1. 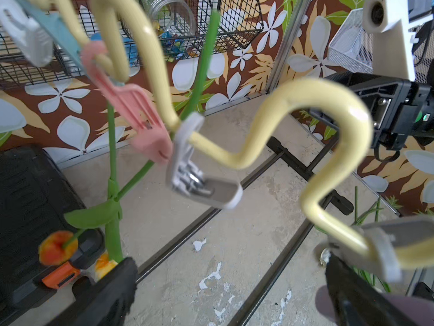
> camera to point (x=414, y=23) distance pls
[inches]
6.6 inches
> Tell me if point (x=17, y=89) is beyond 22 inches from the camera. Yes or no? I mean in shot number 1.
no
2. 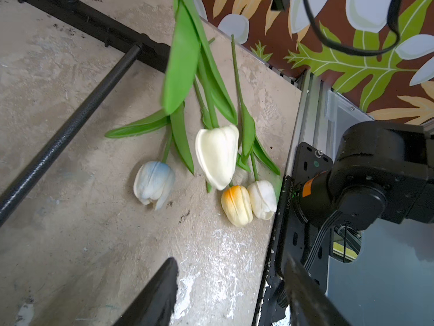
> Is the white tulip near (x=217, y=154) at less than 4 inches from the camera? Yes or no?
no
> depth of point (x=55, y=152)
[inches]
7.8 inches
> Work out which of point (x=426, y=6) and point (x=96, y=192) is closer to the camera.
point (x=96, y=192)
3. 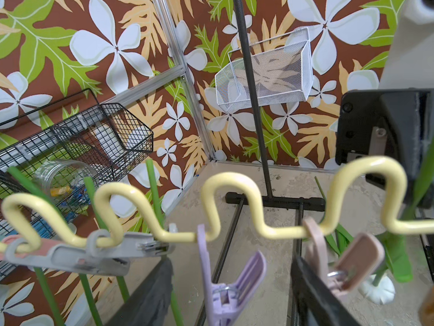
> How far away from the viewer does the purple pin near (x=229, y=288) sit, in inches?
3.6 inches
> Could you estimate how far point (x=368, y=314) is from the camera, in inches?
14.0 inches
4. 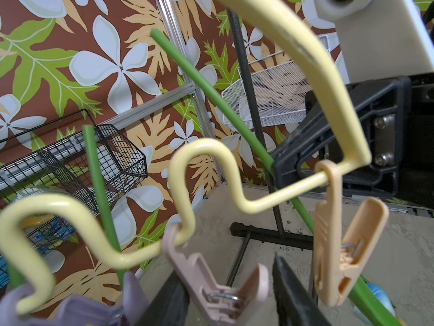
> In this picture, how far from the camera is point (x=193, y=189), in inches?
30.9 inches
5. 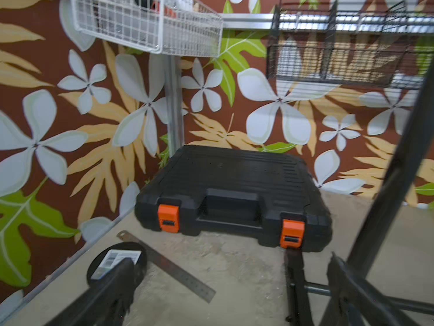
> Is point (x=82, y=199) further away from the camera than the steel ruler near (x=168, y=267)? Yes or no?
yes
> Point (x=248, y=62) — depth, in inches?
20.3 inches
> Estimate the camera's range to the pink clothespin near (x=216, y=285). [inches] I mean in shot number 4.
3.6 inches
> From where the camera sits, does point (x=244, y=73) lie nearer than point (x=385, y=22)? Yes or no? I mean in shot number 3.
no
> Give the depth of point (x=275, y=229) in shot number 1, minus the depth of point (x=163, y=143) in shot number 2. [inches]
9.3 inches
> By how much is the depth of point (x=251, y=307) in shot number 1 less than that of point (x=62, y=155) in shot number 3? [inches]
3.1 inches
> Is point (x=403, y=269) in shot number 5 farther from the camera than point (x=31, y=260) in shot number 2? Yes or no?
yes
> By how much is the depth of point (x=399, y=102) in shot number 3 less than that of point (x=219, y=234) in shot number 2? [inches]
4.6 inches
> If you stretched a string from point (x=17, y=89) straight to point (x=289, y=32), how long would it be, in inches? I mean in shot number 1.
30.1 inches
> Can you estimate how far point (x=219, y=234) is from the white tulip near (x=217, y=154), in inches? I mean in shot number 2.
4.6 inches
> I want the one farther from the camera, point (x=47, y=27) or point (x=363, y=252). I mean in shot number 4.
point (x=47, y=27)
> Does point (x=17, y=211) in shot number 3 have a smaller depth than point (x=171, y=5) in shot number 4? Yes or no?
yes
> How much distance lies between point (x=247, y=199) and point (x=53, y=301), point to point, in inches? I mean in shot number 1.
16.3 inches
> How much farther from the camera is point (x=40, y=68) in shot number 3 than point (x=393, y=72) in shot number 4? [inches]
12.6 inches
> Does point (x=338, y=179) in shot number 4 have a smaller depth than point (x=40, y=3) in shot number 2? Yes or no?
yes
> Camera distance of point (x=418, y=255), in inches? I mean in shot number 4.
15.1 inches
